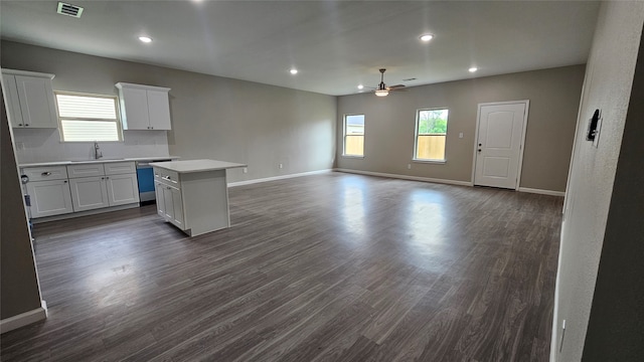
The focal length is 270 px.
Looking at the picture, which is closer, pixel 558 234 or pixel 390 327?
pixel 390 327

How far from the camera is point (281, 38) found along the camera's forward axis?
3947 mm

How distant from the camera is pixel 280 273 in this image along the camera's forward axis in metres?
2.58

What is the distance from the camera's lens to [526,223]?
3938 mm

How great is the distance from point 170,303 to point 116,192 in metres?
3.56

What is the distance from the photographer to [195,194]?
3.49m

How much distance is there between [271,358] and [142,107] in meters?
5.26

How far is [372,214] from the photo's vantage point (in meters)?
4.41

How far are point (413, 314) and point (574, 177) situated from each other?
101 inches

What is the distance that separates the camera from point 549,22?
3.37 meters

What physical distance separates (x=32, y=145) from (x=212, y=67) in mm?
3242

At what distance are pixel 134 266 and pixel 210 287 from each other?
98 centimetres

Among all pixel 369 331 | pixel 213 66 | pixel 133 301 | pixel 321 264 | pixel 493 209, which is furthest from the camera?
pixel 213 66

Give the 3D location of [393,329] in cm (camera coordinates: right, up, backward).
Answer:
(49, -101, -183)

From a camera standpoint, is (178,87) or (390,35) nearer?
(390,35)

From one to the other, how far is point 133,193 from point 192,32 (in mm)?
3025

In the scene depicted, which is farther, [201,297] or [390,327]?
[201,297]

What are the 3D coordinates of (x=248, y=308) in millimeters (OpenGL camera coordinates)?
(-565, -973, -2061)

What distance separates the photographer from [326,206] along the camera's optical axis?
4.93 metres

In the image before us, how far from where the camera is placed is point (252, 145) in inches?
288

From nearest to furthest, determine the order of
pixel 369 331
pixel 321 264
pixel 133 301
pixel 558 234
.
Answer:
pixel 369 331
pixel 133 301
pixel 321 264
pixel 558 234

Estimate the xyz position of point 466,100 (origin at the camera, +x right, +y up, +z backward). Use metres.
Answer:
(3.64, 2.04, -6.79)

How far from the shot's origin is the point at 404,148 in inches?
318
